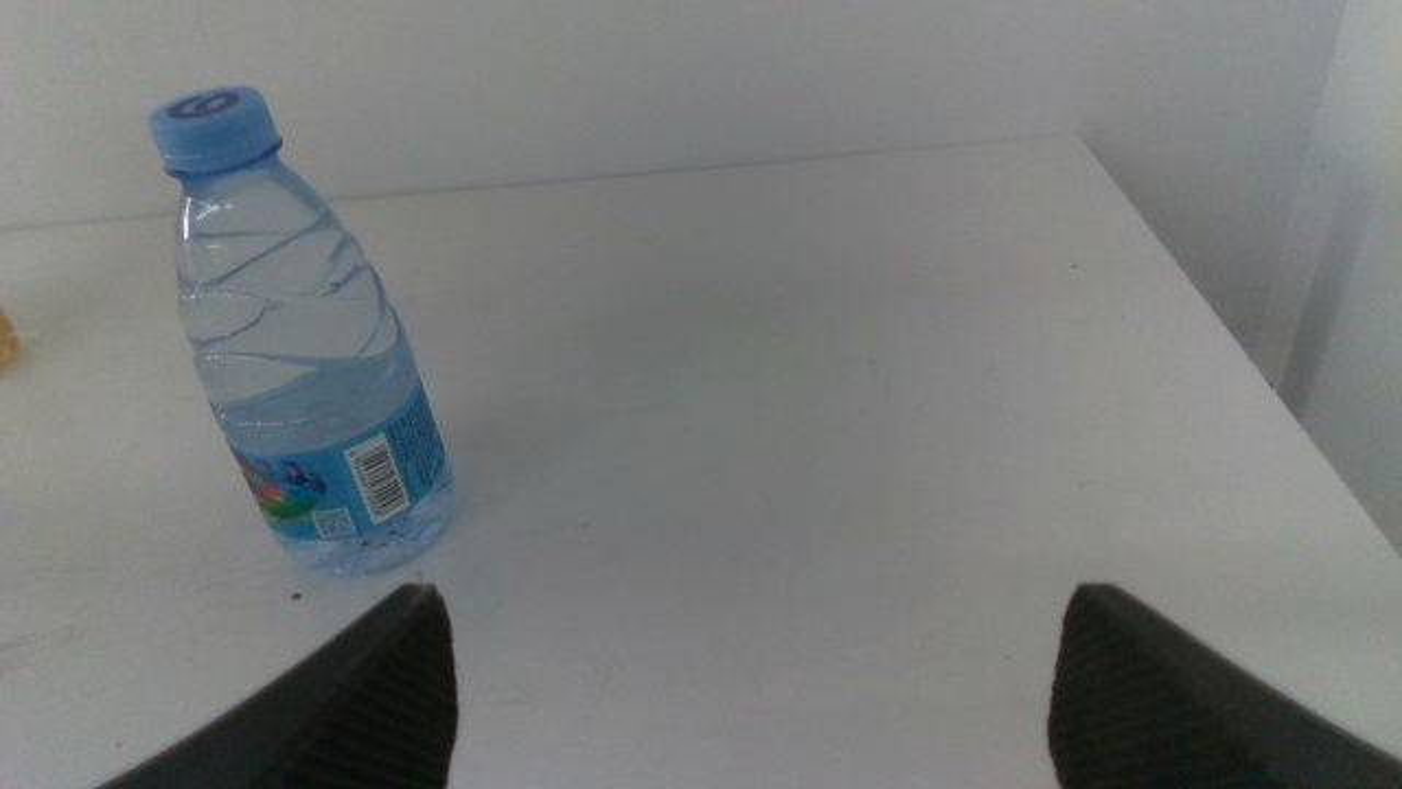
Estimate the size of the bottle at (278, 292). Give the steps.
True size ≈ 16.5 cm
Opposite edges: (200, 92), (385, 568)
Apparent size = √((385 - 200)² + (568 - 92)²) = 511 px
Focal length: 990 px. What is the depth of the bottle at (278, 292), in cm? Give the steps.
Distance = focal length × true size / apparent size = 990 × 16.5 / 511 = 32.0 cm
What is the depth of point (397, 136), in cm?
61.5
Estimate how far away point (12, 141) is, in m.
0.616
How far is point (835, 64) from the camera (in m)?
0.588
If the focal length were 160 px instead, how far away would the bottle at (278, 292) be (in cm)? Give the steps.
Distance = focal length × true size / apparent size = 160 × 16.5 / 511 = 5.2 cm
